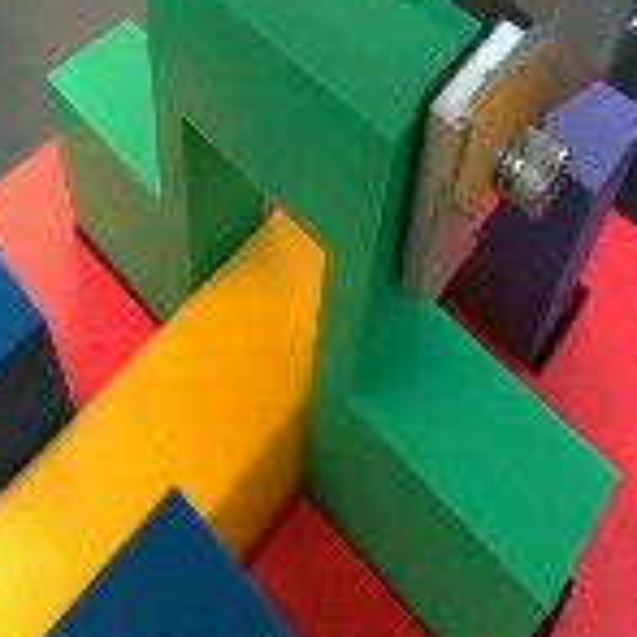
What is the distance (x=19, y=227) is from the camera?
0.216 m

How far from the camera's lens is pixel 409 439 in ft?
0.454

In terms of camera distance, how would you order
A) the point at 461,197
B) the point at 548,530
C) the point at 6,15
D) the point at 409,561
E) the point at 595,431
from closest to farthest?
the point at 461,197
the point at 548,530
the point at 409,561
the point at 595,431
the point at 6,15

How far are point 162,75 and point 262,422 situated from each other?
62mm

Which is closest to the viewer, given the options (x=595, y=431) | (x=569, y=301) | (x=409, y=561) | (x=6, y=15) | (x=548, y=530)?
(x=548, y=530)

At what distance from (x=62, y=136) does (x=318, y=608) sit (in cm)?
11.9

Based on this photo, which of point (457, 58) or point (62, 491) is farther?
point (62, 491)

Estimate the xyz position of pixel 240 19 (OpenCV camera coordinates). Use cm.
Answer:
(-1.3, -3.8, 11.1)

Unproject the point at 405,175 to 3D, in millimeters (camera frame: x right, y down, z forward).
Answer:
(14, -17, 109)

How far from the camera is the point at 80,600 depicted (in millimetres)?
109

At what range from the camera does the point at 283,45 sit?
0.353ft

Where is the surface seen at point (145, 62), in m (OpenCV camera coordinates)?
(-0.049, -0.054, 0.185)

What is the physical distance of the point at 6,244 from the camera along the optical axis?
212mm

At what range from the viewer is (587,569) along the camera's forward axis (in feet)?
0.579

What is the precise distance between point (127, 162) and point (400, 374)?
79 mm

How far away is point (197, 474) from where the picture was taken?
0.150m

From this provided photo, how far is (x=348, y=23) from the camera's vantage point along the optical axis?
0.366 feet

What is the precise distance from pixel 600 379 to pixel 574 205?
0.178 ft

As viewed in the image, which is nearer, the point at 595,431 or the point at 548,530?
the point at 548,530

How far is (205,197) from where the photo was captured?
0.522 ft

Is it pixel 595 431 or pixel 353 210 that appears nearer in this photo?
pixel 353 210

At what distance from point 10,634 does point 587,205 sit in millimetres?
145

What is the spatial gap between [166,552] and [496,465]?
0.066 metres
